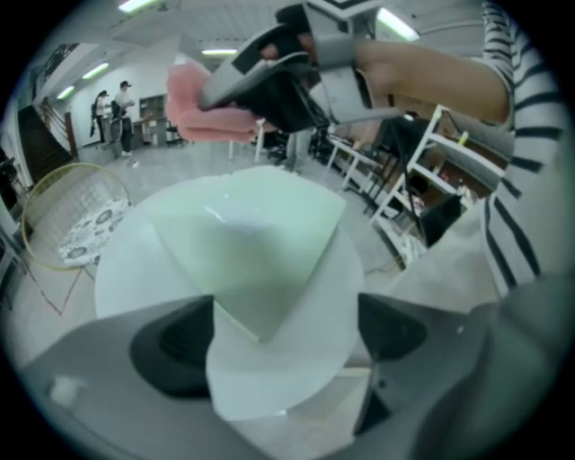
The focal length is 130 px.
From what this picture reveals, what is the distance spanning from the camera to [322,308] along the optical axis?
0.566ft

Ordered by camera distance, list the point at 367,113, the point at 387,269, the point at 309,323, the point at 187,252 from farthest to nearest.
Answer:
the point at 387,269 > the point at 309,323 > the point at 187,252 > the point at 367,113

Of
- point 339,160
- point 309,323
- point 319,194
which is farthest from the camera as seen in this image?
point 339,160

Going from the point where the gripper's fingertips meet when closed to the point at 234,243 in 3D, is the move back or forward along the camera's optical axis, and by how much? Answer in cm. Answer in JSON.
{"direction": "forward", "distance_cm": 3.4}

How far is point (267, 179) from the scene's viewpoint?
293 mm

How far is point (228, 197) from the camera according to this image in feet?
0.663

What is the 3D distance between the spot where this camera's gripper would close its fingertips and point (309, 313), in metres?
0.082

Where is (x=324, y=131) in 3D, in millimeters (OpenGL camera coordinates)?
(1018, 2813, -3275)

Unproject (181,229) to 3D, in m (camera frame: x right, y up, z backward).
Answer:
(-0.128, 0.001, -0.138)

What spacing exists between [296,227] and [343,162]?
3929 millimetres

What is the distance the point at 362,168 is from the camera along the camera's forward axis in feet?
9.090

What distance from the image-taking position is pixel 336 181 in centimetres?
281.3

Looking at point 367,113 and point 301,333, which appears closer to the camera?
point 367,113

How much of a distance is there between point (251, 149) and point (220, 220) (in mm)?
3530

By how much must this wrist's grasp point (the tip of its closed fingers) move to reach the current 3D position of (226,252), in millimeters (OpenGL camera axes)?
(-72, 30, -22)

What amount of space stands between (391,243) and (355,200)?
101.2 cm

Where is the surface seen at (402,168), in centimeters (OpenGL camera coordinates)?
(189.7, 104.2, -175.9)

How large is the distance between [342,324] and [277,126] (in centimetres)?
26.7

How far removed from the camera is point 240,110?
0.101 metres

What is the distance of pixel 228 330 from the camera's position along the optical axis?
13.0 centimetres

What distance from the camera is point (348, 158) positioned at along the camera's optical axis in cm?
321.6

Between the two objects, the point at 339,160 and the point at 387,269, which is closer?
the point at 387,269

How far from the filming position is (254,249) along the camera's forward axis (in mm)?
145

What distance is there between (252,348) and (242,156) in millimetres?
2998

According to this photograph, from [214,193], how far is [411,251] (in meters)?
1.117

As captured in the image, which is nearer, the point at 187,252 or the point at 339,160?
the point at 187,252

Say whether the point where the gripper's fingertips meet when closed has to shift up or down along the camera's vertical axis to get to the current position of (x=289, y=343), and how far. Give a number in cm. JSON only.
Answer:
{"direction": "down", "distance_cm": 7.9}
